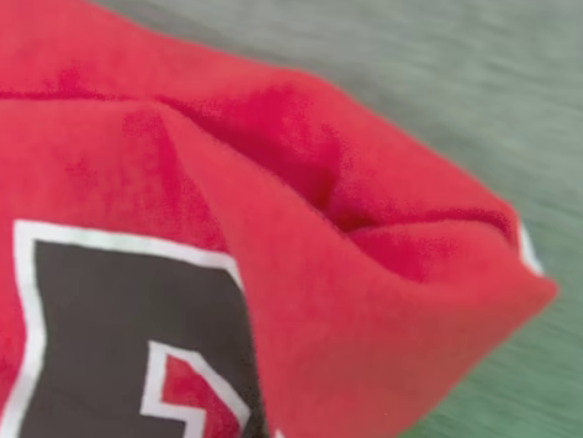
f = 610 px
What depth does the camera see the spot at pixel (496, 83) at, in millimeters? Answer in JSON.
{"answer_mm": 111}

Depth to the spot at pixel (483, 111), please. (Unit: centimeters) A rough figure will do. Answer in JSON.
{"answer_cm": 11}

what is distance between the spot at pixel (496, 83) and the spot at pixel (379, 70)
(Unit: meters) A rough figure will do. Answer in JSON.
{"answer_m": 0.02}

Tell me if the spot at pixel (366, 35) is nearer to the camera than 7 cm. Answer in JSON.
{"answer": false}

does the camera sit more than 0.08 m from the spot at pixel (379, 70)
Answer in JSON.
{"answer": true}

